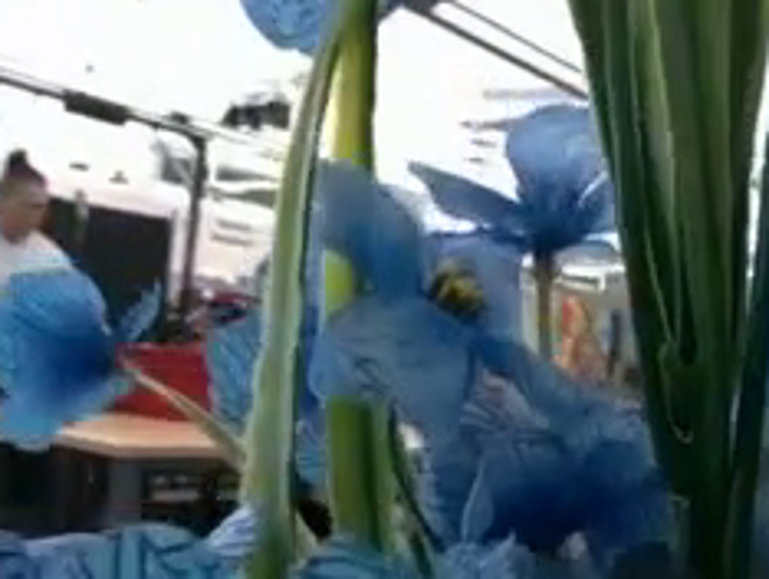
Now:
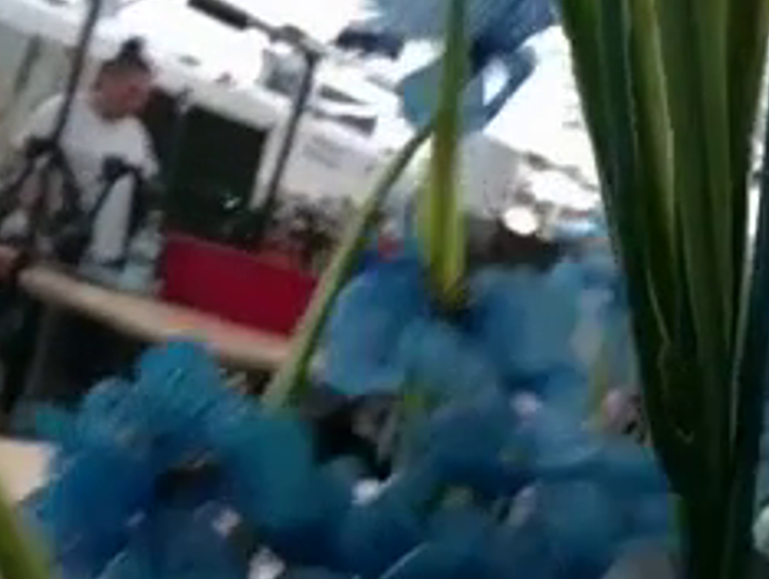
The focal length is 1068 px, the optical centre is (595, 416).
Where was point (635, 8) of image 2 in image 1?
moved
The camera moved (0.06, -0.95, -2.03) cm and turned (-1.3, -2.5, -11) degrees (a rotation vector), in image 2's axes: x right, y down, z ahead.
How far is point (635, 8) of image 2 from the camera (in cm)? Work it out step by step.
Match in image 1: it moved, so can't triangulate
Depth ≈ 9.2 cm
